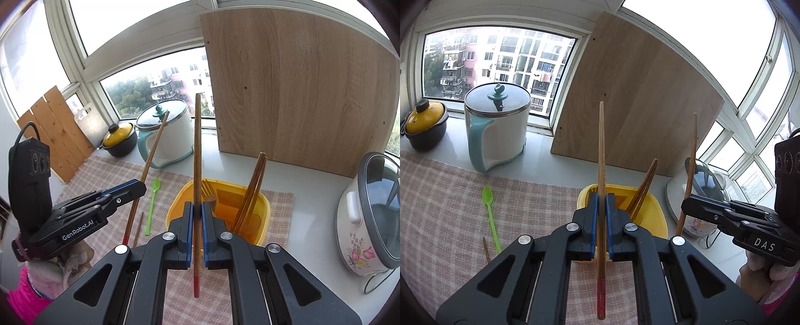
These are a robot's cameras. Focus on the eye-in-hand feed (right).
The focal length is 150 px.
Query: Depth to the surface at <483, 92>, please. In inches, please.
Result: 10.0in.
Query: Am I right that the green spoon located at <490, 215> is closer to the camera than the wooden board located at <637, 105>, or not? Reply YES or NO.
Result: YES.
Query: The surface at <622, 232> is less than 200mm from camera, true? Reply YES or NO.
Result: YES.
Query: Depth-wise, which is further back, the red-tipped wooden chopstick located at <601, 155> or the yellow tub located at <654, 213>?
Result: The yellow tub.
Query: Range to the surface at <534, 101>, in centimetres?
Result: 45.6cm.
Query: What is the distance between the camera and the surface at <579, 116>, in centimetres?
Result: 38.6cm.
